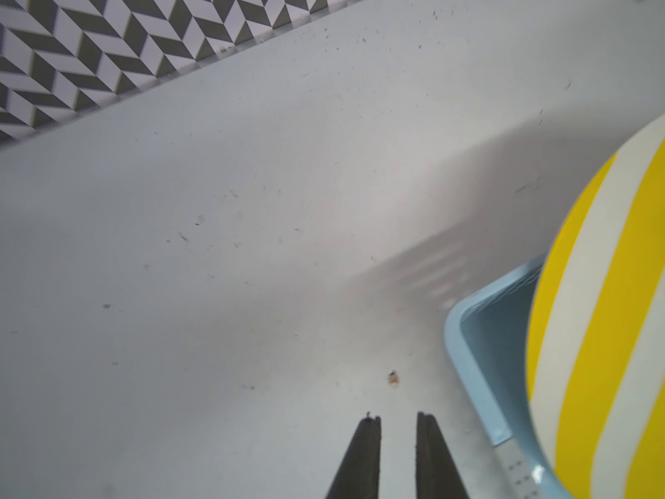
[request] What's the distance from my viewpoint to pixel (x=517, y=87)? Answer in a sentence.
[reply] I'd estimate 270 mm.
[request] Determine whether pixel (x=265, y=228) is positioned at a distance of less than 520 mm from the camera. Write 1 for yes and 0 for no.
[reply] 1
[request] Pixel (x=408, y=206) is how far from the camera? Tell me briefly.
[reply] 253 mm or so.
[request] Please estimate how far pixel (x=517, y=87) lies from pixel (x=479, y=52). Tell me briefly.
[reply] Somewhere around 58 mm.
[request] What distance is pixel (x=269, y=434) from the camera at? Tell me briefly.
[reply] Roughly 216 mm from the viewpoint.
[request] Pixel (x=479, y=52) — depth? Tell me briefly.
[reply] 293 mm.
